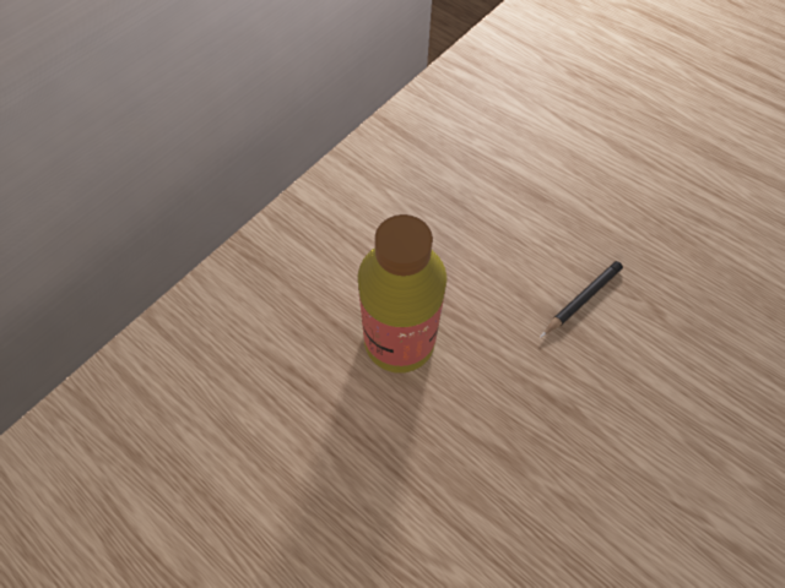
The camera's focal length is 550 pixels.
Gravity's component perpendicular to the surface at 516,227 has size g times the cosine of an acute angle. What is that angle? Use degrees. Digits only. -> 0
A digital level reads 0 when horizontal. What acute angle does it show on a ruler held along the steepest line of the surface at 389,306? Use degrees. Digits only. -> 64
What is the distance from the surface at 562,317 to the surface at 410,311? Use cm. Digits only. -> 15
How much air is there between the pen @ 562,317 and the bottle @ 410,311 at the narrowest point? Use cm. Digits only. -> 8
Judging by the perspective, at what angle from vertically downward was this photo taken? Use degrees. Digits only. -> 27
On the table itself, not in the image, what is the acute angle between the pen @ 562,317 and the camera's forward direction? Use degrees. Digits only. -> 48
